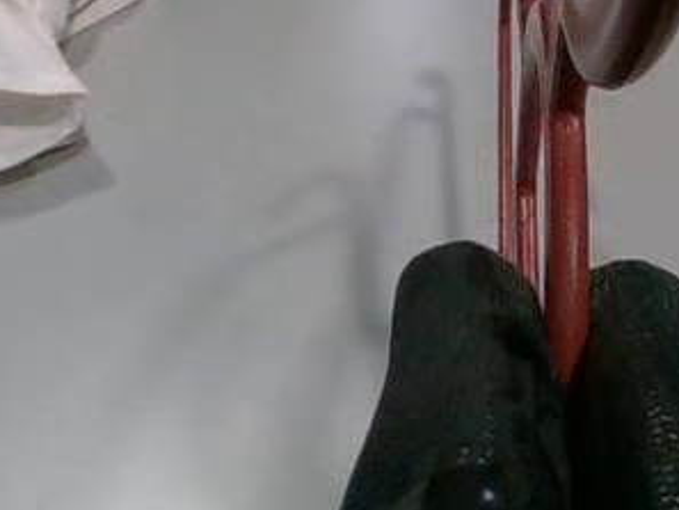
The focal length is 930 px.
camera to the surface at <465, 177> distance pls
291 mm
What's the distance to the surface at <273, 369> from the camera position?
232 mm
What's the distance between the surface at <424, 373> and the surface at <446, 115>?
258 mm
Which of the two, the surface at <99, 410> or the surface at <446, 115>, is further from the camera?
the surface at <446, 115>
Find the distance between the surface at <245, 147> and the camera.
313 mm
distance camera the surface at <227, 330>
244 mm
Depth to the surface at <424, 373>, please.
73 mm
